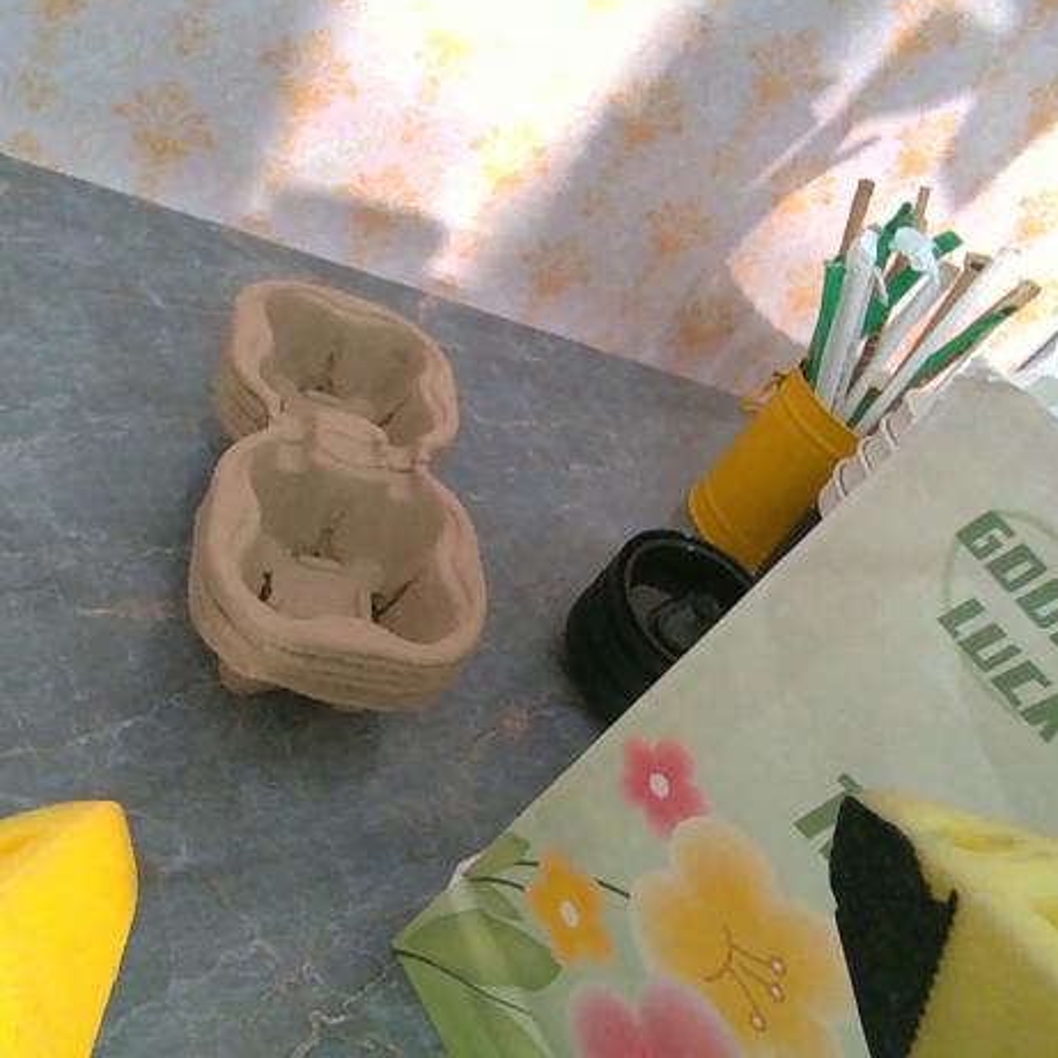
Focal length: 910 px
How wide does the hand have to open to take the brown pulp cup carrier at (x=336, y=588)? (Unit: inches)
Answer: 4.0
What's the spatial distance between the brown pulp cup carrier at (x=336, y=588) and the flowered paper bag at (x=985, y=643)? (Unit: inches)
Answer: 10.1
